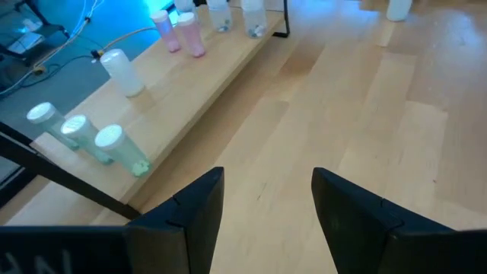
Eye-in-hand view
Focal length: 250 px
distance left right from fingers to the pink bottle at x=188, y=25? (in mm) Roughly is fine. left: 94 mm
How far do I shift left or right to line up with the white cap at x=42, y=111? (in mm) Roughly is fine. left: 242 mm
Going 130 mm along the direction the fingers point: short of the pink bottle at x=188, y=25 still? yes
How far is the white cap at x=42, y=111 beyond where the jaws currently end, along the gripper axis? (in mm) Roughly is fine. 174 mm
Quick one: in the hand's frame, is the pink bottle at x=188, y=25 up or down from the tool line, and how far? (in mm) up: 89 mm
